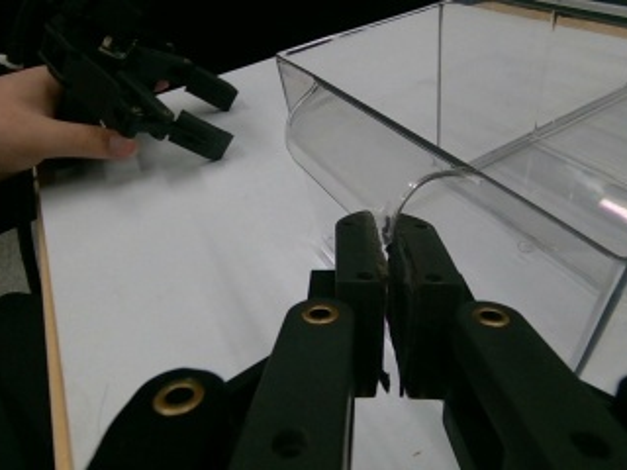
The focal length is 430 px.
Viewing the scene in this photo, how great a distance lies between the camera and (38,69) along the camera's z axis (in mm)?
314

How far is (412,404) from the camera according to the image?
0.532 feet

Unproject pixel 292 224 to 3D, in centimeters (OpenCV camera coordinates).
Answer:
(-1.2, -0.6, 25.7)

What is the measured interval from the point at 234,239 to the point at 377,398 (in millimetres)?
130

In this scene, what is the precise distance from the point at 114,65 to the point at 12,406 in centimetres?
21.9

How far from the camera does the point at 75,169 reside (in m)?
0.360

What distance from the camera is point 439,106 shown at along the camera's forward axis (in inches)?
9.07

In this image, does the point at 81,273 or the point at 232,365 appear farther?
the point at 81,273

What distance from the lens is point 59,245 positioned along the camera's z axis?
284mm

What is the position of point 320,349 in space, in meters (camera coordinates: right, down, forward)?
(0.001, 0.017, 0.063)

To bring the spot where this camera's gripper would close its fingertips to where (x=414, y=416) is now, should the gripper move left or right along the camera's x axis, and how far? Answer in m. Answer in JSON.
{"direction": "right", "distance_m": 0.021}

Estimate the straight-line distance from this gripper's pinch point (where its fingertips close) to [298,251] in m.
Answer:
0.130

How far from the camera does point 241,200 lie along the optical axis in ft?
0.935

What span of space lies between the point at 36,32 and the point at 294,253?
0.862 ft

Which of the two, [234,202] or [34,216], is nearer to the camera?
[234,202]

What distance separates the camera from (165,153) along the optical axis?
0.353 m

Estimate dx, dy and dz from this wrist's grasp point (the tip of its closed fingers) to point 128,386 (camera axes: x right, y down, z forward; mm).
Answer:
(-99, 61, 83)

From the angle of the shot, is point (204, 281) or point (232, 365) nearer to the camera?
point (232, 365)

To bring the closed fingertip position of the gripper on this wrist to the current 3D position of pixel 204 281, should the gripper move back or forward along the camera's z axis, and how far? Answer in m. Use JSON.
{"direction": "forward", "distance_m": 0.123}

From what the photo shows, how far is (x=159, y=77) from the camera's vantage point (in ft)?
1.177

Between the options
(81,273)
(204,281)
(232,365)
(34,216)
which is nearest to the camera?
(232,365)

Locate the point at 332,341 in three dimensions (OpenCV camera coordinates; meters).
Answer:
(0.003, 0.016, 0.065)

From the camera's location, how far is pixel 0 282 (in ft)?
4.503

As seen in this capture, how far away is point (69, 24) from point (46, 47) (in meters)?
0.022

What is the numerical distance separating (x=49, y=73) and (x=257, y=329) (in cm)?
25.2

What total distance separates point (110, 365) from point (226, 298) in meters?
0.060

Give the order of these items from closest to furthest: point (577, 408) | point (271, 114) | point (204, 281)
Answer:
point (577, 408) < point (204, 281) < point (271, 114)
